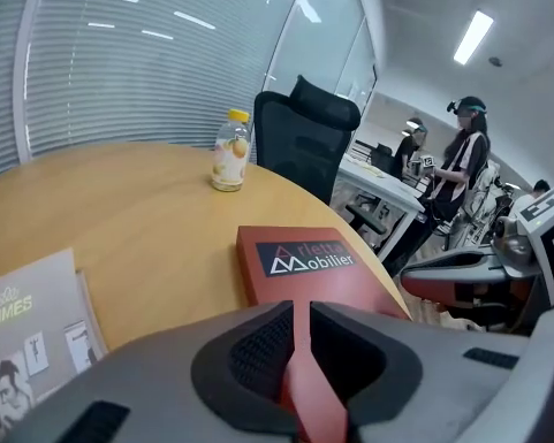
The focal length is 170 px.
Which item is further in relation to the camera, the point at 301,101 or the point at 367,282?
the point at 301,101

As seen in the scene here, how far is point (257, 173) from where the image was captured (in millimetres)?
531

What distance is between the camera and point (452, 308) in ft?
0.375

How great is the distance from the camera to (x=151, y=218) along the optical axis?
0.254 meters

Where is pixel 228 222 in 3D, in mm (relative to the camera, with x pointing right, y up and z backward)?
(-82, -2, -296)

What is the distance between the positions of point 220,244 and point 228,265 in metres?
0.040

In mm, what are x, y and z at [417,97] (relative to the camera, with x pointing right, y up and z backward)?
(2626, 2451, -2258)

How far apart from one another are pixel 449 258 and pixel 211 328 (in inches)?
9.18

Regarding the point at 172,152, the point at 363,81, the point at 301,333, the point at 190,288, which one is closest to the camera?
the point at 301,333

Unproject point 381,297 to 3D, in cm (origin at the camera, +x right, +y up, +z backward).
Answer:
(12.8, -9.7, -18.3)

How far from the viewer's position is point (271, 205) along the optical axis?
0.384 meters

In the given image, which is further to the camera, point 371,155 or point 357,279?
point 371,155

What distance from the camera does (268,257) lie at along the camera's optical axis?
200mm

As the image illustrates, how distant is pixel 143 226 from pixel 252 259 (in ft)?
0.597

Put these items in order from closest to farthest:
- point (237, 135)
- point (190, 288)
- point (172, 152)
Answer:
1. point (190, 288)
2. point (237, 135)
3. point (172, 152)

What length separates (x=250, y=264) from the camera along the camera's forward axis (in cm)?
18.6

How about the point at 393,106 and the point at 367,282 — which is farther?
the point at 393,106

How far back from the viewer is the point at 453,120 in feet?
6.719

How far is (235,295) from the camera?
7.48 inches

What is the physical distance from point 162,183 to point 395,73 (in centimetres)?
418.8

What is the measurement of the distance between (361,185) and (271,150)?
625mm

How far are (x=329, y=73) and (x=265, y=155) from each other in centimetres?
140.5

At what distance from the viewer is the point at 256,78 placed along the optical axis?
32.82 inches
